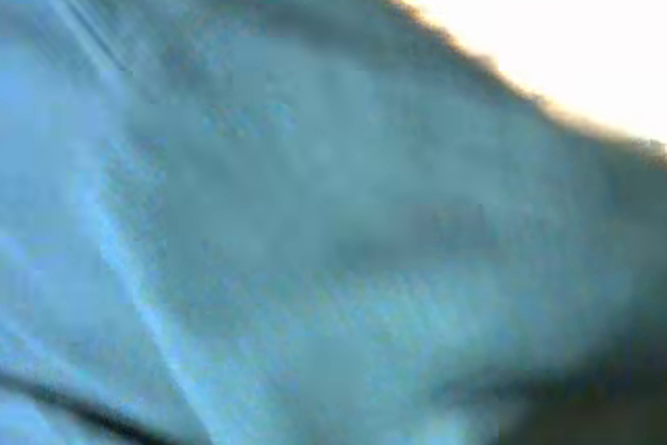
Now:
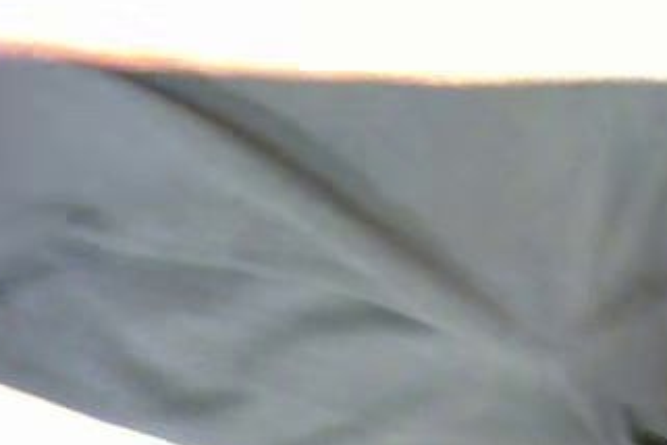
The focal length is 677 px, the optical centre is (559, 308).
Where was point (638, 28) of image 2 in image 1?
out of view
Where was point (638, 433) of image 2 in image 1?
out of view
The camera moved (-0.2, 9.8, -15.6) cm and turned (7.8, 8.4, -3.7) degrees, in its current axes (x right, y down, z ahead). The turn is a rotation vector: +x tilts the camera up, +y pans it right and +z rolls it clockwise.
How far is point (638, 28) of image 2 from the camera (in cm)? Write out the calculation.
Same point in image 1: out of view, so can't triangulate
Estimated depth ≈ 27.3 cm
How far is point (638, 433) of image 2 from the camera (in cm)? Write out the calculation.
Same point in image 1: out of view, so can't triangulate
Estimated depth ≈ 29.8 cm
